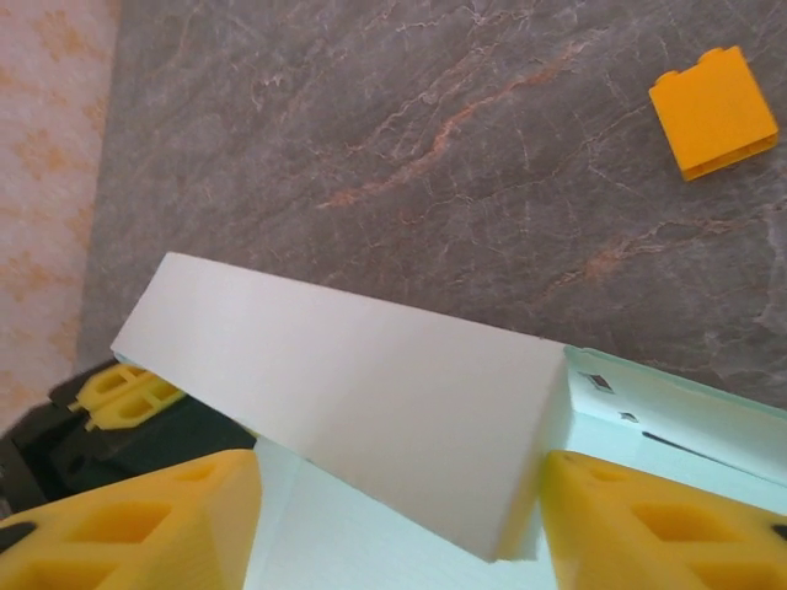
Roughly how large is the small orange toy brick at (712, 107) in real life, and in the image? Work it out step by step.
Actual size ≈ 4.0 cm
Edge pixels: (695, 65), (734, 161)
Size in the image = √((734 − 695)² + (161 − 65)²) = 104 px
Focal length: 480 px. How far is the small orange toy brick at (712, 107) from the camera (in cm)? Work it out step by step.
Distance from the camera = focal length × actual size / size in the image = 480 × 4.0 / 104 = 18.5 cm
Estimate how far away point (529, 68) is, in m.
0.242
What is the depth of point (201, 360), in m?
0.133
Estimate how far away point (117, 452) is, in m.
0.148
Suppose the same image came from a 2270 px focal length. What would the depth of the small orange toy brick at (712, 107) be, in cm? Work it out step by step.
Distance from the camera = focal length × actual size / size in the image = 2270 × 4.0 / 104 = 87.3 cm
